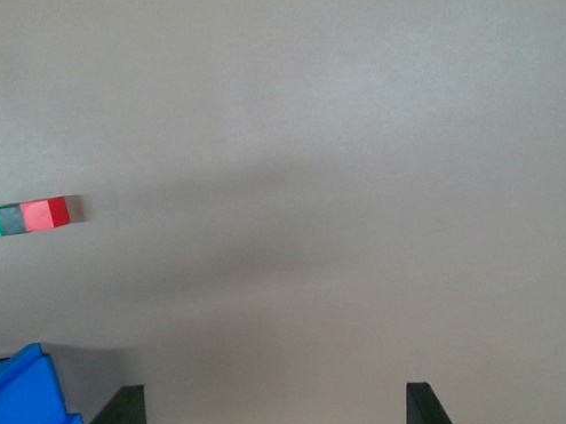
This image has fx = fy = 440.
Please give distance of the spot at pixel [224, 159] from the spot at pixel [391, 285]. (in cm) Tell me briefly.
Around 26.6 cm, point to point.
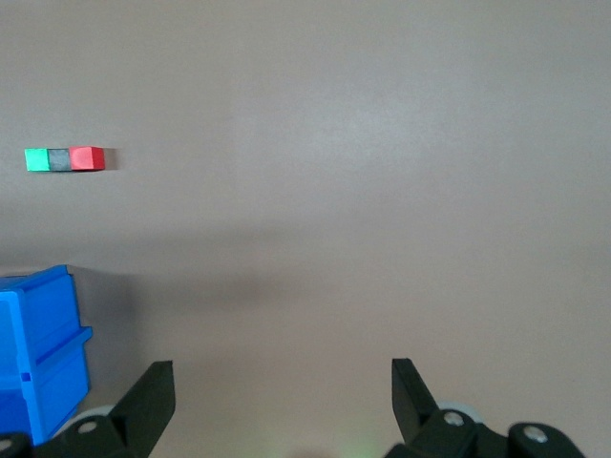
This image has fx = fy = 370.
Please give distance of the spot at pixel [472, 297] from the spot at pixel [58, 390]. (in cm) Tell me briefly.
Around 70.3 cm, point to point.
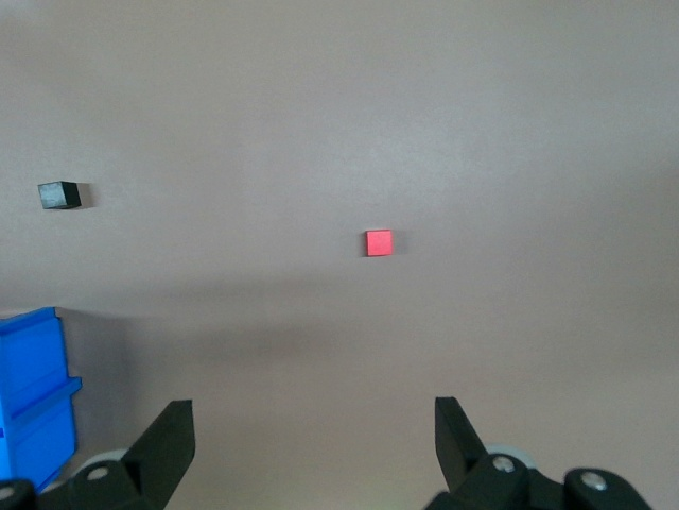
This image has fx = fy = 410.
Please give distance of the spot at pixel [594, 344] from the spot at pixel [407, 140]. (in cm) Tell me briefly.
Around 43.8 cm, point to point.
